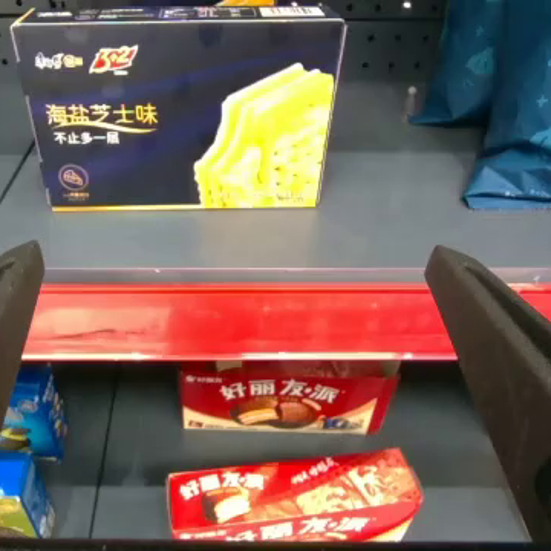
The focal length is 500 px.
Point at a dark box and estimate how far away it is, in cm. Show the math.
Location: (179, 94)
Edges: (29, 110), (332, 105)
Size in pixels = √((332 - 29)² + (110 - 105)²) = 303 px
True size ≈ 15.6 cm
Depth = focal length · true size / size in pixels = 500 · 15.6 / 303 = 25.7 cm
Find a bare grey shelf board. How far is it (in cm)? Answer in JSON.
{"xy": [391, 213], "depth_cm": 28.5}
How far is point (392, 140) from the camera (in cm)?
36.1
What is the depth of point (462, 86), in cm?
35.4
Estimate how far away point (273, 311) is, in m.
0.25
